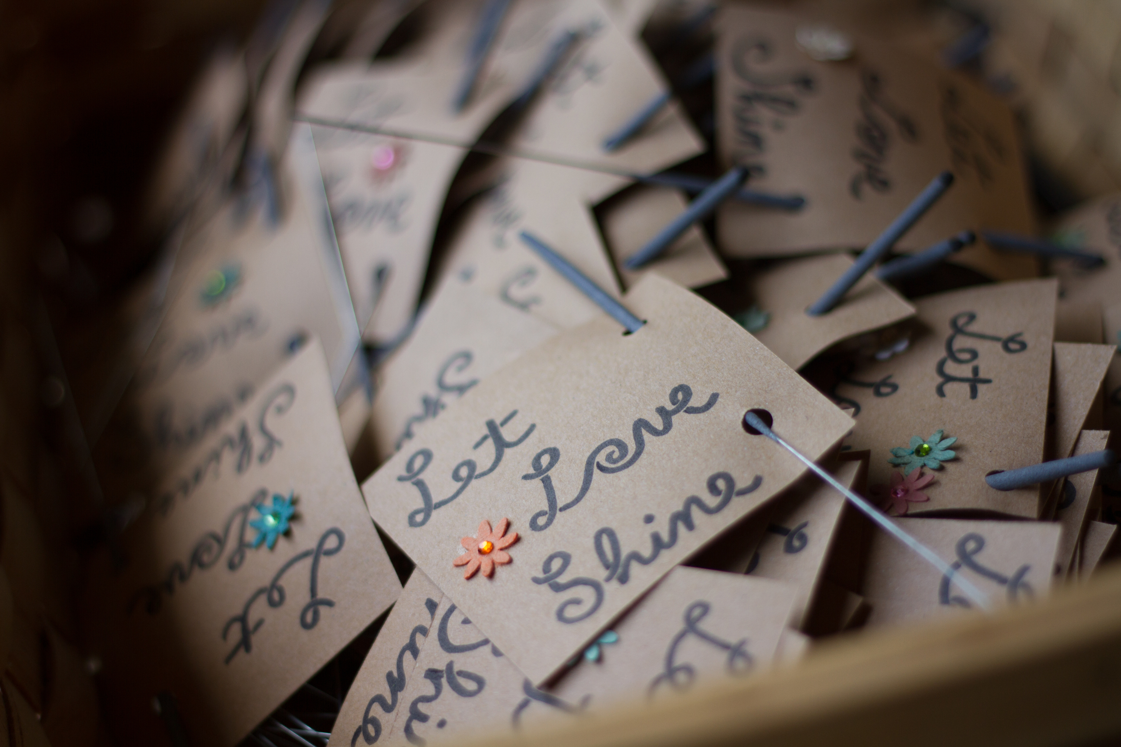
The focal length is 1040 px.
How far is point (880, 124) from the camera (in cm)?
28.2
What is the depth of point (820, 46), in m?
0.293
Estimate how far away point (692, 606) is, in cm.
18.8
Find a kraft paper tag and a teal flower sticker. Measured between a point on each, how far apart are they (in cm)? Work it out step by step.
Kraft paper tag: pixel (595, 469), depth ≈ 20.7 cm
Teal flower sticker: pixel (924, 452), depth ≈ 21.6 cm
Gap in the image plane ≈ 6.8 cm
Depth gap = 21.6 - 20.7 = 0.9 cm
Straight-line distance = √(gap in the image plane² + depth gap²) = √(6.8² + 0.9²) = 6.9 cm
